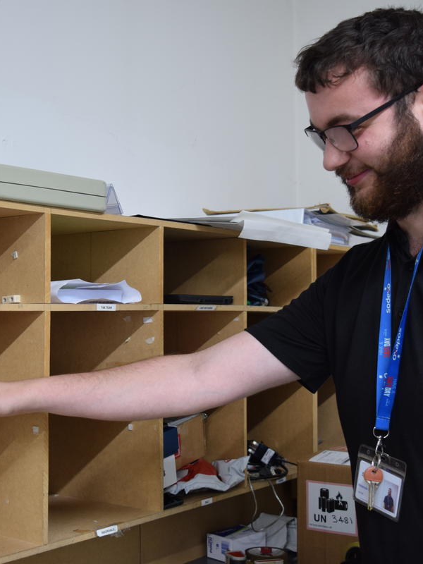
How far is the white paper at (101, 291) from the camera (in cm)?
196.6
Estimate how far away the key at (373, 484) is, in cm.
132.9
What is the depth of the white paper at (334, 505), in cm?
257.4
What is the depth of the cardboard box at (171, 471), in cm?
227.3
